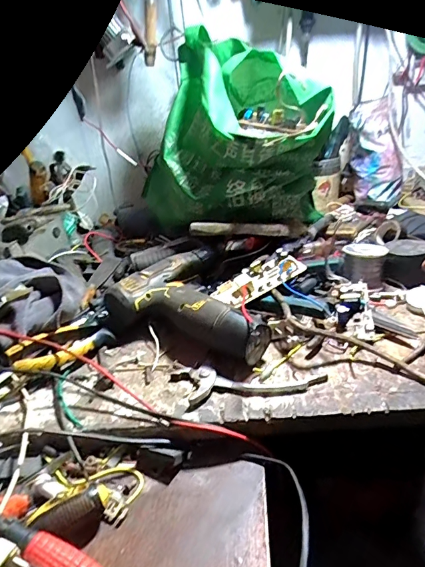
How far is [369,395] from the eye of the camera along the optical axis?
37.1 cm

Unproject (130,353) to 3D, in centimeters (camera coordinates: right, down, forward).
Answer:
(-9.2, 7.9, 46.4)

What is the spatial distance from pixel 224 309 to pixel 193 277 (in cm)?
11.7

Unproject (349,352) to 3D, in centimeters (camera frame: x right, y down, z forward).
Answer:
(14.1, 7.1, 42.3)

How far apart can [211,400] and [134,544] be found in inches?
5.07

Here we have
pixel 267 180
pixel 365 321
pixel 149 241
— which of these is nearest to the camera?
pixel 365 321

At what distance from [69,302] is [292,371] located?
10.13 inches

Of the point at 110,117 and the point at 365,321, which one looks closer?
the point at 365,321

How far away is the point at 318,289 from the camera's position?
53.2cm

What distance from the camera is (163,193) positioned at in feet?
2.119

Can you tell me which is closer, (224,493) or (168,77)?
(224,493)

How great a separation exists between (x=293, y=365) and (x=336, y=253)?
27.2 cm

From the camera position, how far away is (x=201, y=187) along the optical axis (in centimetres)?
56.8

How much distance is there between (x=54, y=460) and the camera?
36.8 centimetres

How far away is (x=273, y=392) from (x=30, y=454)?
228mm

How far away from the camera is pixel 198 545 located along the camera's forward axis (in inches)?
11.85

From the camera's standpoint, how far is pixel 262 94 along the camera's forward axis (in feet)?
2.278

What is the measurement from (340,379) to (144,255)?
336 mm

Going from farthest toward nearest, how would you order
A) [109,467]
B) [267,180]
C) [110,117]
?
[110,117]
[267,180]
[109,467]

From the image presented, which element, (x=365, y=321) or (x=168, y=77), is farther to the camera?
(x=168, y=77)

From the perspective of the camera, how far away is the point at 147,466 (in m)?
0.359

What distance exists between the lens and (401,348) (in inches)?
16.77

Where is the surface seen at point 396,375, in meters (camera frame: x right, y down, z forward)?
(0.174, 0.087, 0.390)
